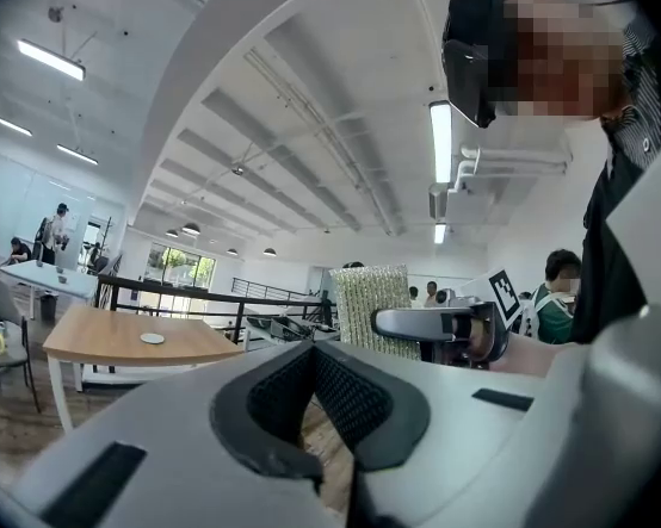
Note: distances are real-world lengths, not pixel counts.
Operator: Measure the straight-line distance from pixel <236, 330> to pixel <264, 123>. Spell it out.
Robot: three hundred eleven centimetres
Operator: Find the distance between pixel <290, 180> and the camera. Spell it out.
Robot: four hundred nine centimetres
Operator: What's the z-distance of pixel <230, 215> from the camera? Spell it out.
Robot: six hundred twenty-two centimetres
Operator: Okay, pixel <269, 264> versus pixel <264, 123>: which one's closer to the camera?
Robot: pixel <264, 123>
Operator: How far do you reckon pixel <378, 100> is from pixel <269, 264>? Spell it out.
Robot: seven hundred twenty-six centimetres
